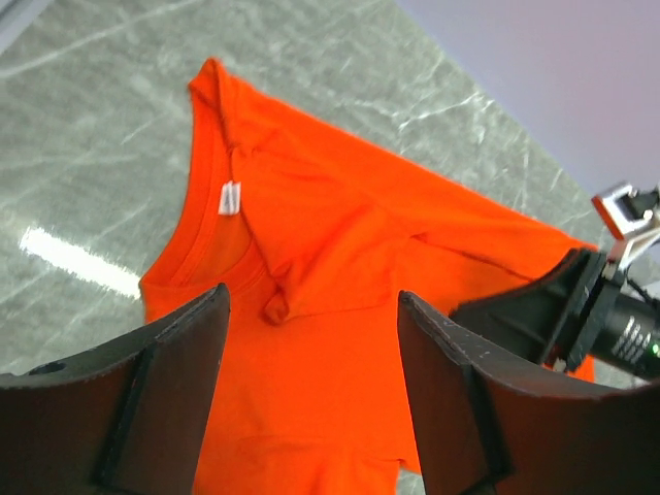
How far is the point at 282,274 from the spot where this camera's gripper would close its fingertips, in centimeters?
20.8

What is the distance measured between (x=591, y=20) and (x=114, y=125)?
515 millimetres

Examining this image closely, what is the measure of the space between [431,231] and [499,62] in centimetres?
27.0

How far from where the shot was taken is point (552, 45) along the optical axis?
0.495m

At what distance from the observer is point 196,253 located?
0.321 m

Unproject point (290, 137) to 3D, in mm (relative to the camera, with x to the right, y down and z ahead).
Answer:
(-35, -104, 372)

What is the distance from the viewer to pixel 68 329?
0.273 meters

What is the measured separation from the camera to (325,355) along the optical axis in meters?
0.367

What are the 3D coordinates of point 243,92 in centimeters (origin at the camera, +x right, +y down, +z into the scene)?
(-7.4, -13.9, 35.4)

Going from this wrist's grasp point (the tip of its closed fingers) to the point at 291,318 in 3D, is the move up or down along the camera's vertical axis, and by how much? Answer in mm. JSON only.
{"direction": "down", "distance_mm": 41}

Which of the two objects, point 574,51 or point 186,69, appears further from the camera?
point 574,51

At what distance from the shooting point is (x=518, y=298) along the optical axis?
31.8 centimetres

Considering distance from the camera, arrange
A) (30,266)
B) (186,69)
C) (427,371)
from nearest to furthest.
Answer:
(427,371), (30,266), (186,69)

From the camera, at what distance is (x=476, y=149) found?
0.542 meters

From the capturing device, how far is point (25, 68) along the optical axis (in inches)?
11.27

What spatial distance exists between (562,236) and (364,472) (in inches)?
17.56

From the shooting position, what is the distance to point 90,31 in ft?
1.028

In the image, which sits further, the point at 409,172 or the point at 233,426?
the point at 409,172

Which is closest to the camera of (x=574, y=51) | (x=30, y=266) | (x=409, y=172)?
(x=30, y=266)

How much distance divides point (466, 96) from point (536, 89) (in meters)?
0.098

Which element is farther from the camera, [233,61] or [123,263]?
[233,61]

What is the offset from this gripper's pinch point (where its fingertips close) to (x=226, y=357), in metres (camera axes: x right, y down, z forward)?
(-0.075, 0.068, 0.171)

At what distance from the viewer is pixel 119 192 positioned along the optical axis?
11.97 inches

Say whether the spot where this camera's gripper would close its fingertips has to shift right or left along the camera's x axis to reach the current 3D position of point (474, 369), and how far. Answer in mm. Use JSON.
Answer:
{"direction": "right", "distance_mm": 34}

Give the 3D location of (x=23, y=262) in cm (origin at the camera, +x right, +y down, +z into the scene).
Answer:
(-20.4, 0.8, 26.6)

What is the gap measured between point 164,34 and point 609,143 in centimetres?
60.8

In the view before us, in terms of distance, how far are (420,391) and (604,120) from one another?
612 millimetres
